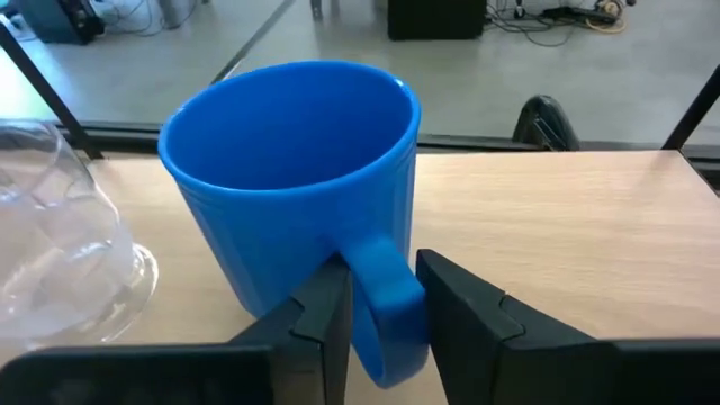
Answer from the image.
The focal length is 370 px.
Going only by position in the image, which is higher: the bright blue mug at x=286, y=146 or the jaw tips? the bright blue mug at x=286, y=146
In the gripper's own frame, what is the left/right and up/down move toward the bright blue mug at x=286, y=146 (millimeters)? 43 millimeters left; 20 millimeters up
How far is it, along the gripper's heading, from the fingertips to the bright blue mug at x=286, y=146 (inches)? 2.7 inches
